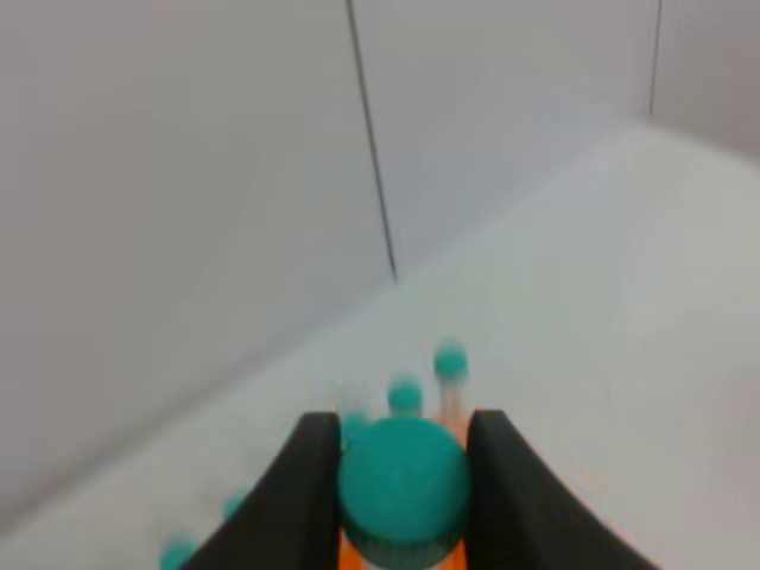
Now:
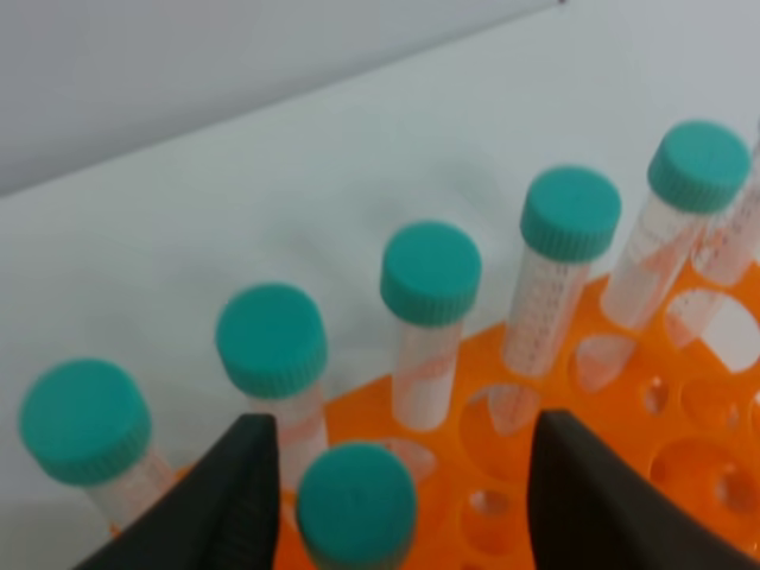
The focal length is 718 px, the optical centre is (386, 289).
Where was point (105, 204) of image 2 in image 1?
[193, 469]
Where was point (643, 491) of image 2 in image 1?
on the gripper
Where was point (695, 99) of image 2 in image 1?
[532, 329]
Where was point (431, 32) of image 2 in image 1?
[369, 317]
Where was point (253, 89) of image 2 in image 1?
[268, 378]
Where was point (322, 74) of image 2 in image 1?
[307, 358]
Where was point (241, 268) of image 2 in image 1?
hidden
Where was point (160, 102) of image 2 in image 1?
[216, 400]
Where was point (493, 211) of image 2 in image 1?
hidden
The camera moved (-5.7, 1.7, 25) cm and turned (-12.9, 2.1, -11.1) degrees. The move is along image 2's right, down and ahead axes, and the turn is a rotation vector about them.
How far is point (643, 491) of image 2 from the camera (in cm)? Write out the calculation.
Same point in image 1: it moves with the camera, so can't triangulate
Estimated depth ≈ 9.4 cm
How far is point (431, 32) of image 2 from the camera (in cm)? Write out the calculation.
Same point in image 1: (369, 317)
Lens distortion: small
With the camera's turn undone = (369, 317) rotated by (12.9, -2.1, 11.1) degrees = (353, 148)
Parallax in y = 148 − 32 = 116 px
Pixels from centre = 148 − 289 = -141 px
Depth = (focal length × move down − pixels from centre × move ahead) / parallax = (718 × 1.7 − (-141) × 25) / 116 = (1220.6 − (-3525)) / 116 = 4745.6 / 116 = 40.9 cm
